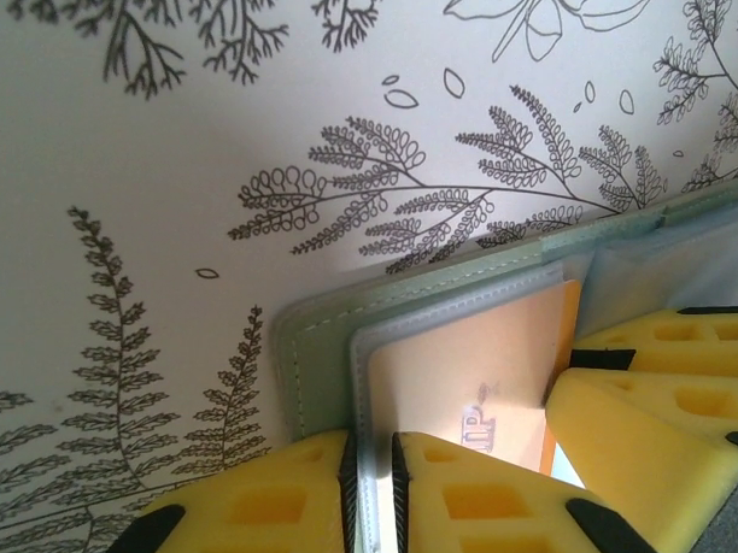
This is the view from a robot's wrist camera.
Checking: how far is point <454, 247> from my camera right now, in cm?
9.1 cm, roughly.
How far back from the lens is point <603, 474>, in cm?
The camera is 9.8 cm from point <603, 474>.
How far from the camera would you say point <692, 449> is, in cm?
Looks like 8.0 cm.
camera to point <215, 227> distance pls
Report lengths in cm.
Approximately 6.6 cm.
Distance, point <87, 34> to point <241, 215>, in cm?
Looks like 2.7 cm.
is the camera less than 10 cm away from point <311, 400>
Yes
